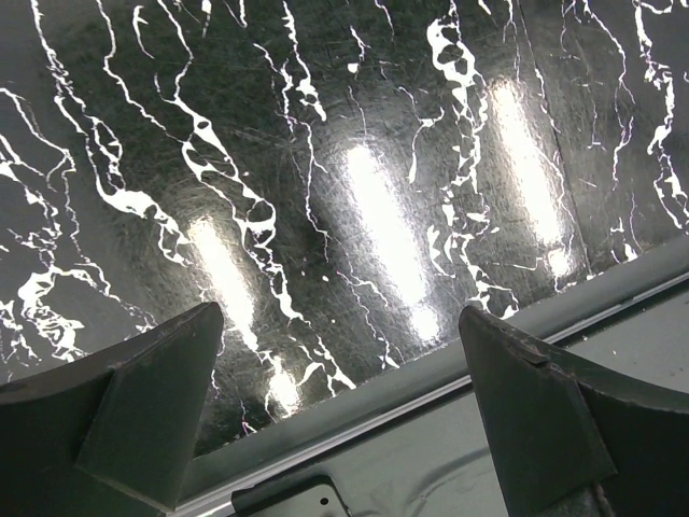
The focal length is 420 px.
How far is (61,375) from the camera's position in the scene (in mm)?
82

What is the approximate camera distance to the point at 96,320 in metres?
0.264

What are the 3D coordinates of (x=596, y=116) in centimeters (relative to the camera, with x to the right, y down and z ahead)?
(17.0, -9.8, 28.1)

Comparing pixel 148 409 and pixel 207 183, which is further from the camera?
pixel 207 183

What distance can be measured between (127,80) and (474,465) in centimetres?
35.3

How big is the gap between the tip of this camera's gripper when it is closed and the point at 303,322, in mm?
138

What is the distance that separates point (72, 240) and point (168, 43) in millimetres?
130

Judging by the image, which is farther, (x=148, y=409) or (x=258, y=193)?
(x=258, y=193)

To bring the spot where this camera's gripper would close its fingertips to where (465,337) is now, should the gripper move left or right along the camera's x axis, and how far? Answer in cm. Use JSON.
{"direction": "right", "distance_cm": 4.4}

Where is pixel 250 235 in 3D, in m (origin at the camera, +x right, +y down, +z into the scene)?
(-0.061, -0.017, 0.267)

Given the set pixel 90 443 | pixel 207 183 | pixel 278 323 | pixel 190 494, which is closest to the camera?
pixel 90 443

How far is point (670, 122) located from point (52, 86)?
0.396 metres

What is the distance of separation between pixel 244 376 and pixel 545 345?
22.3cm

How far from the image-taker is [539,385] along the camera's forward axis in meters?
0.091

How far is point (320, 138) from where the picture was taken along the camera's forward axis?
0.854 feet

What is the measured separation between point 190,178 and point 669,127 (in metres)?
0.325

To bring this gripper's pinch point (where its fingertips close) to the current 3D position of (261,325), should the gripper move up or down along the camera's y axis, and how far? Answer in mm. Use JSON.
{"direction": "down", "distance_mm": 23}

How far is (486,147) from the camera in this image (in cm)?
27.5

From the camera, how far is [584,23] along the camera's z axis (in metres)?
0.267

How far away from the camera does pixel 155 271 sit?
26.3 centimetres

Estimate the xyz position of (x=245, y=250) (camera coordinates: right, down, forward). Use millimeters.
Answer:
(-64, -8, 268)

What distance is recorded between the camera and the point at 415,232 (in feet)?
0.919

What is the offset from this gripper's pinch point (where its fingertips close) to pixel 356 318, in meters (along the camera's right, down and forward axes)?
(0.009, 0.019, 0.138)

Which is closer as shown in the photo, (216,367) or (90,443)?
(90,443)

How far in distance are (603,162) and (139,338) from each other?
0.307 meters

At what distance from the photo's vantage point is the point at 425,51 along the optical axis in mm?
258

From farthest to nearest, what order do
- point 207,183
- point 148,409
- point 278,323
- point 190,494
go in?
1. point 190,494
2. point 278,323
3. point 207,183
4. point 148,409
